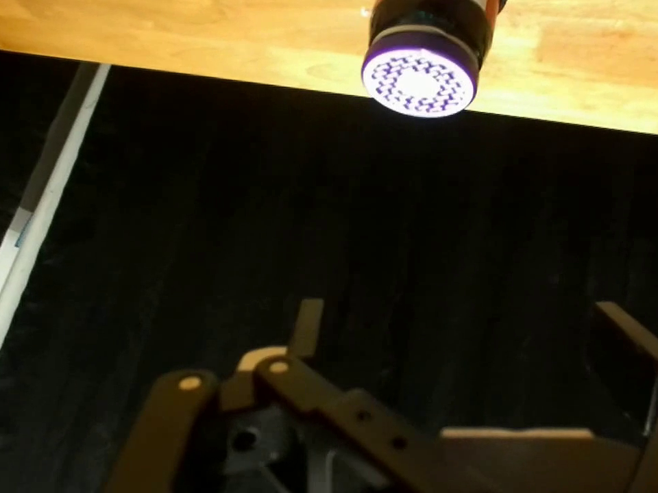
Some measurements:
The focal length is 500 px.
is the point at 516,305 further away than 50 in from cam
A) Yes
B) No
B
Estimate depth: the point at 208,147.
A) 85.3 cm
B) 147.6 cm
A
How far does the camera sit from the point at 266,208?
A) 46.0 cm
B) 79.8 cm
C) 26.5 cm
B
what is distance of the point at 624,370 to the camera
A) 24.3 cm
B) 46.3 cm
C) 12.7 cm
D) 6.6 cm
C
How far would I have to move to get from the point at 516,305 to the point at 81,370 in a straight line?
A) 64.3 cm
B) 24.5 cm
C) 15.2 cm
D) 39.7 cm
A
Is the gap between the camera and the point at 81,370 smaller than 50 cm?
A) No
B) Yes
A
